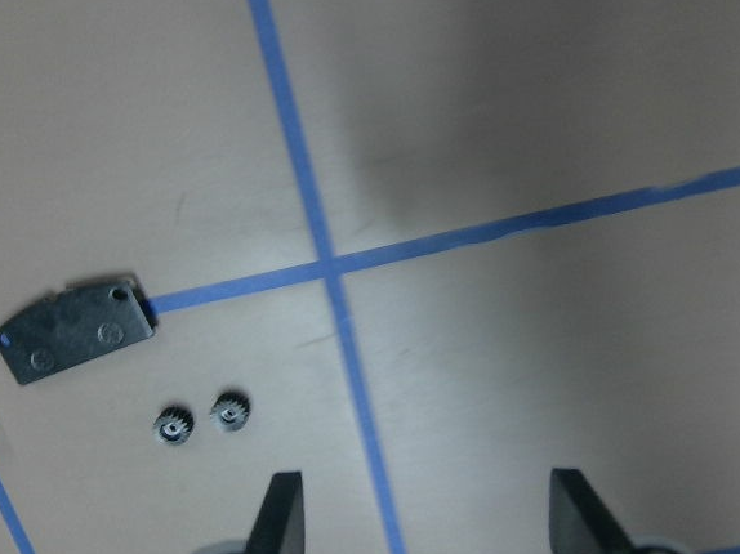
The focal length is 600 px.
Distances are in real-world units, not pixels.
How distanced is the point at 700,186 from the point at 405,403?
0.659ft

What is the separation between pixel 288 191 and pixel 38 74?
13.9cm

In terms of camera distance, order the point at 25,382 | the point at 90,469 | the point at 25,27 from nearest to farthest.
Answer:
1. the point at 25,27
2. the point at 25,382
3. the point at 90,469

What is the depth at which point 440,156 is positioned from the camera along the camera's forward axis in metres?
0.310

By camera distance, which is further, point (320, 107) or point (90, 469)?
point (90, 469)

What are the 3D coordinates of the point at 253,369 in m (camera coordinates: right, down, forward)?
(-0.068, 0.054, 0.349)

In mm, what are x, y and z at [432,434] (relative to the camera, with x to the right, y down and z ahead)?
(38, 95, 357)

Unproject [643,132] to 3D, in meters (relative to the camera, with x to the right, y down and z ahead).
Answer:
(0.141, -0.075, 0.304)

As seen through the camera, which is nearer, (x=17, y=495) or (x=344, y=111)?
(x=344, y=111)

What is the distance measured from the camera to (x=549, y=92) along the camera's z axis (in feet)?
0.987

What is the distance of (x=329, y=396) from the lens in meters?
0.352

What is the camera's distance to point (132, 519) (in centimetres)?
38.1

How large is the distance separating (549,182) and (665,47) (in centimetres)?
8.5

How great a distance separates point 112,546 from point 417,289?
262mm

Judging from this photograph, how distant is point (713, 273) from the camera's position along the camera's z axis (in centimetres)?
32.4

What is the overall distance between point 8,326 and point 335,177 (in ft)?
0.665

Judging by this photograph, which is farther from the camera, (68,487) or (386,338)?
(68,487)

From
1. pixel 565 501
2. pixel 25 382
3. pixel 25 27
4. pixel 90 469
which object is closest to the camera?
pixel 565 501

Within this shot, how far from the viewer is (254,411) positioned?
1.170 ft

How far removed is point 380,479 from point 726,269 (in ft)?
0.764

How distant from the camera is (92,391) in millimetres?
357

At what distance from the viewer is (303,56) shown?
300mm

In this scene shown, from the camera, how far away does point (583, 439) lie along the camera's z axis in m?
0.356
